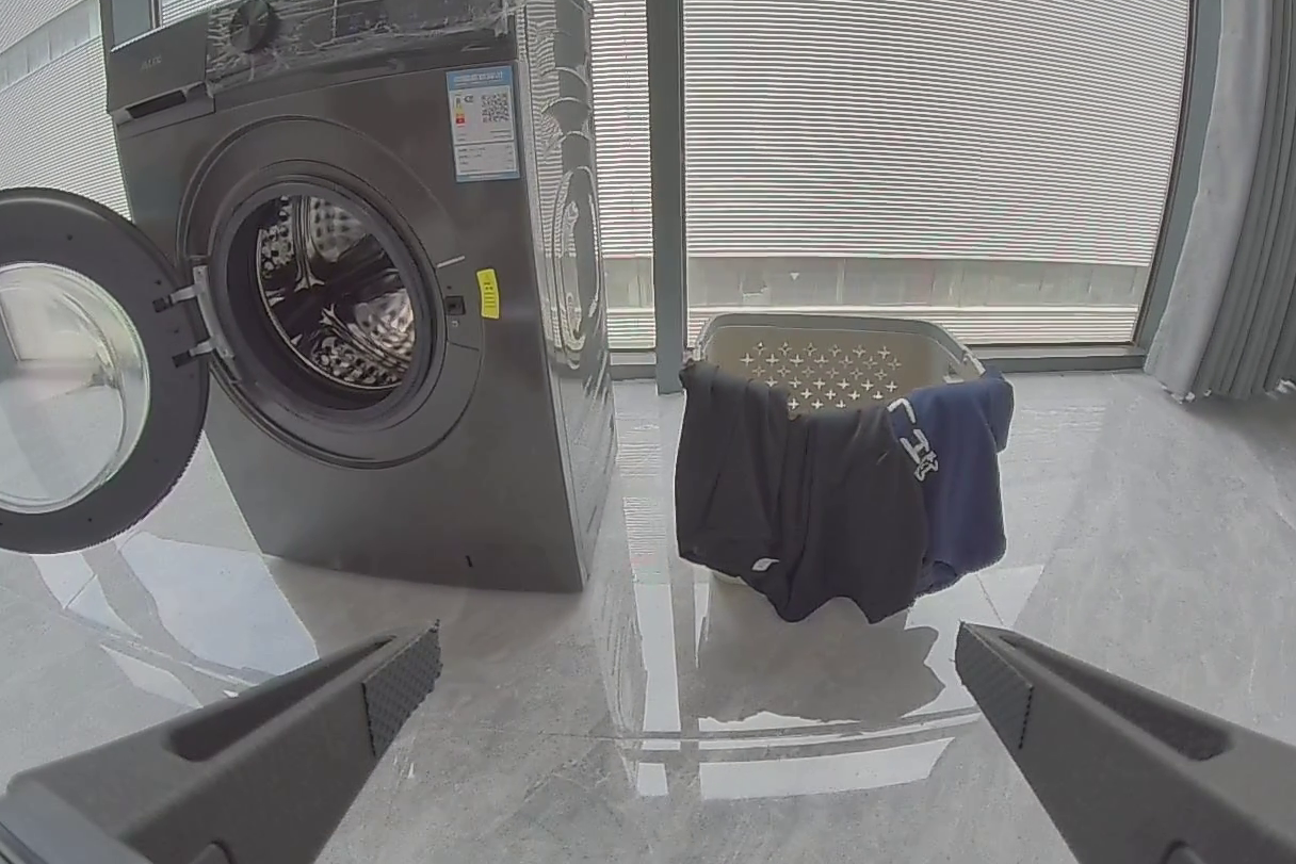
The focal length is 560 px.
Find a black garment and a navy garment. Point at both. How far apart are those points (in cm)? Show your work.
Black garment: at (806, 508), depth ≈ 65.4 cm
Navy garment: at (949, 429), depth ≈ 60.5 cm
Offset across the image ≈ 18.8 cm
Depth offset = 65.4 − 60.5 = 4.9 cm
Distance = √(offset across the image² + depth offset²) = √(18.8² + 4.9²) = 19.4 cm
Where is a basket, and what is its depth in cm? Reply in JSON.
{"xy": [835, 361], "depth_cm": 87.8}
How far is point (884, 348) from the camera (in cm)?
85.7
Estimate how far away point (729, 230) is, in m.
1.35
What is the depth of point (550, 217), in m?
0.60
